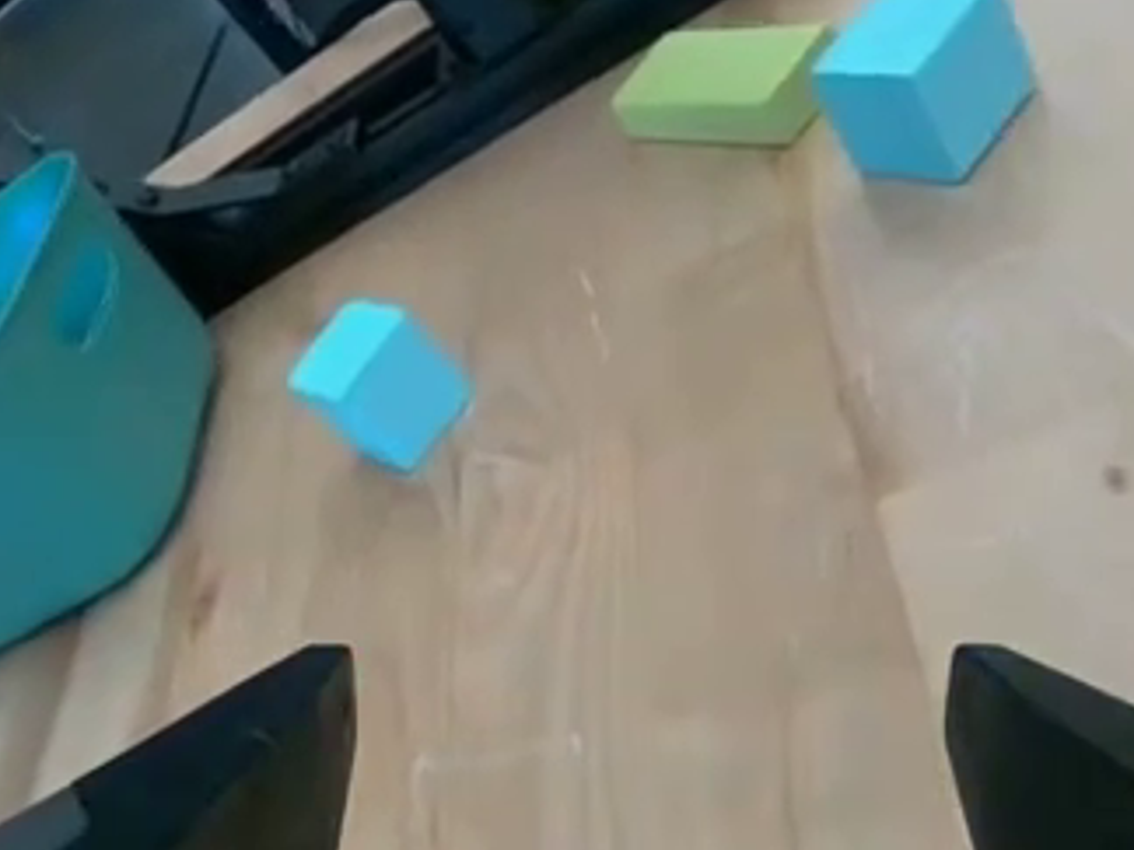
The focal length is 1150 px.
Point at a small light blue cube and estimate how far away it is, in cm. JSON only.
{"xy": [379, 379], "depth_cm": 27.9}
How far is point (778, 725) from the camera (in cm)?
18.7
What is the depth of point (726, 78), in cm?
28.9
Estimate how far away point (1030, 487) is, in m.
0.18
